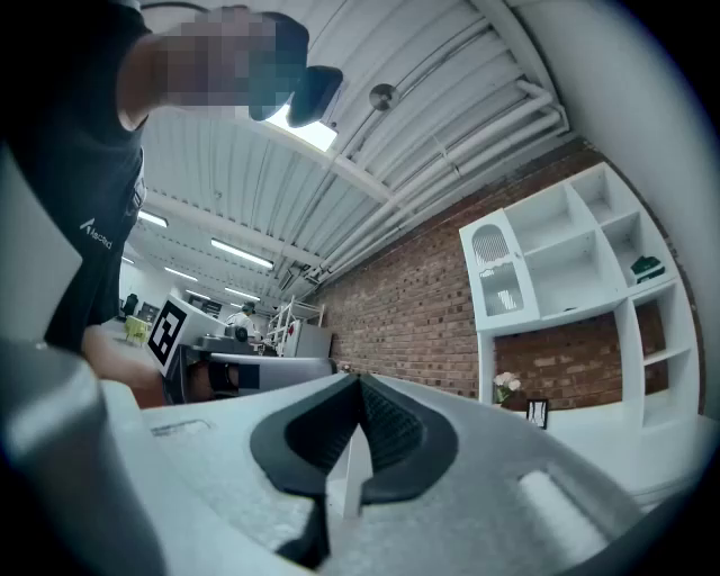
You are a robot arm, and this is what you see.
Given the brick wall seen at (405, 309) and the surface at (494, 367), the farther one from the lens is the brick wall seen at (405, 309).
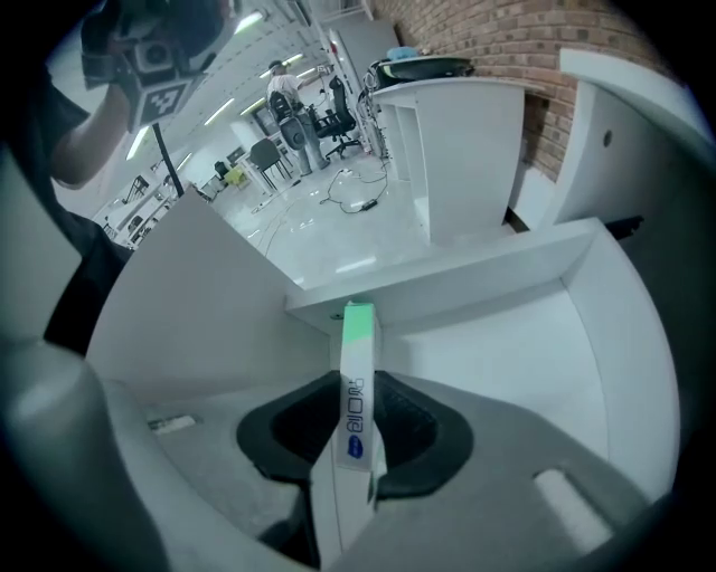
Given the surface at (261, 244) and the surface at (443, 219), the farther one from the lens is the surface at (261, 244).
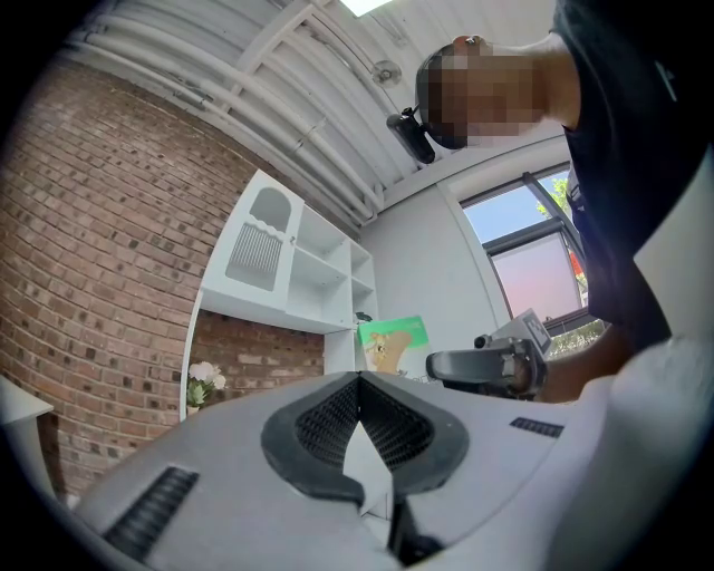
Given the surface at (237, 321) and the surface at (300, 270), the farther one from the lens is the surface at (300, 270).
